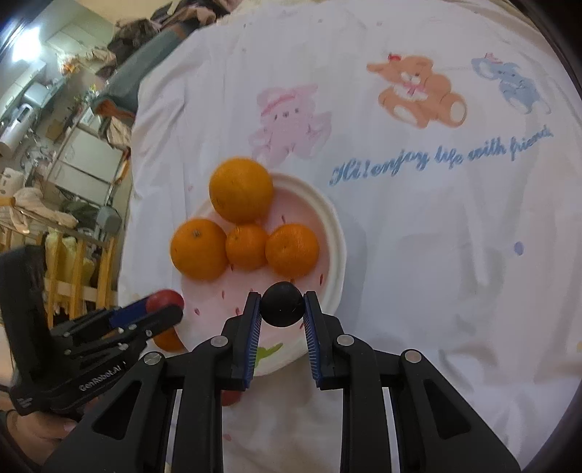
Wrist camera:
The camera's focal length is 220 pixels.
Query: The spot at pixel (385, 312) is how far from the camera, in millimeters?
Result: around 144 mm
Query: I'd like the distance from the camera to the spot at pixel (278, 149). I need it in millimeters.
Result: around 241 mm
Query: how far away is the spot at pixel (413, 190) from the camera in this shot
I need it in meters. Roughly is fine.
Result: around 0.16 m
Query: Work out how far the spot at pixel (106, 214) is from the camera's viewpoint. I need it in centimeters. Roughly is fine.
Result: around 146 cm
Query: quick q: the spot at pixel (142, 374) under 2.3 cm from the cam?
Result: no
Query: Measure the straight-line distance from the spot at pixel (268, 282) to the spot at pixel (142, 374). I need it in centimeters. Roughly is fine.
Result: around 16 cm
